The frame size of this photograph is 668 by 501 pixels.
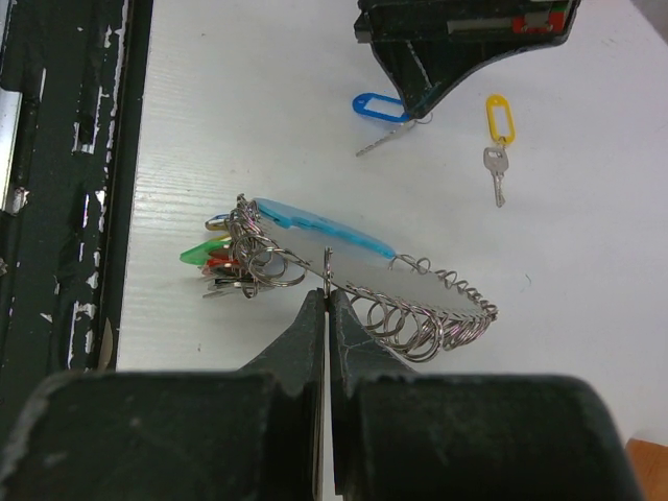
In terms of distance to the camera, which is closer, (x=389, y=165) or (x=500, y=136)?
(x=389, y=165)

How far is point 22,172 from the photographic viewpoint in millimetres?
224

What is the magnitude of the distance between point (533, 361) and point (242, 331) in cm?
23.5

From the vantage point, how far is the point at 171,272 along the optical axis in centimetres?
24.4

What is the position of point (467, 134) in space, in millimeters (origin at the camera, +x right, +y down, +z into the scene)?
(113, -100, 345)

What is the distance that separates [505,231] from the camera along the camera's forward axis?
1.120ft

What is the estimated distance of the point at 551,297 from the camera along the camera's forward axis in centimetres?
34.7

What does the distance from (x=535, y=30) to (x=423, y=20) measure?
1.96 inches

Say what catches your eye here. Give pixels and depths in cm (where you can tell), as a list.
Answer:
- keyring (355, 260)
- blue-tag key (381, 138): 31.3 cm

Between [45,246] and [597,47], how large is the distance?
1.742ft

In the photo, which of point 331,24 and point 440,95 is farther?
point 331,24

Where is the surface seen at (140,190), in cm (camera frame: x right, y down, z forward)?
(-11.7, -3.7, 24.6)

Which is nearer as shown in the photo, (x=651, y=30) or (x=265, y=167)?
(x=265, y=167)

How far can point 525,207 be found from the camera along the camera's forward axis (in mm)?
354

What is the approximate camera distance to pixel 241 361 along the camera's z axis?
0.250 meters

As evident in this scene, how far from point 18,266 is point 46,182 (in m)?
0.049

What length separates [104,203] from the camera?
0.776ft

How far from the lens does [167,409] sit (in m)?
0.032
